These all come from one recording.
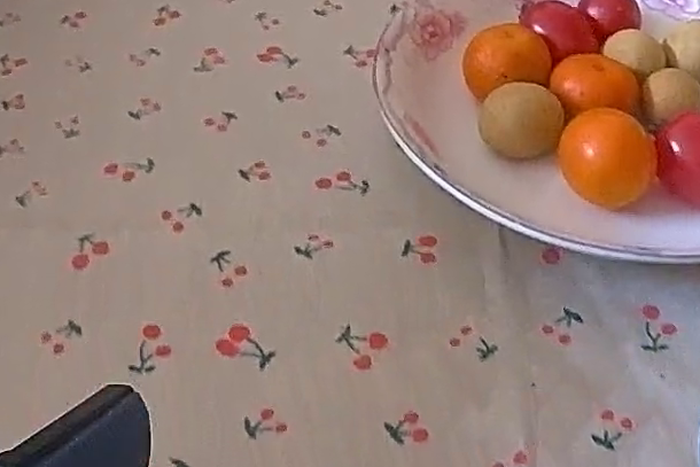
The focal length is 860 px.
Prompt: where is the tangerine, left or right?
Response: Right

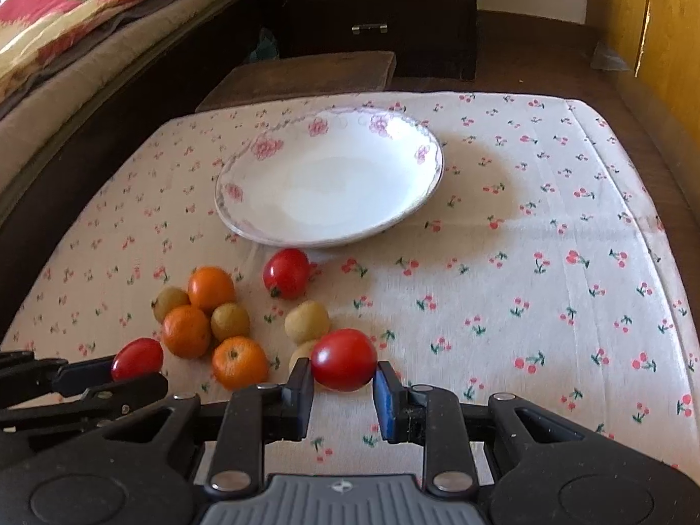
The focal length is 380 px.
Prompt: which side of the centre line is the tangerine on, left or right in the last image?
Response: Left

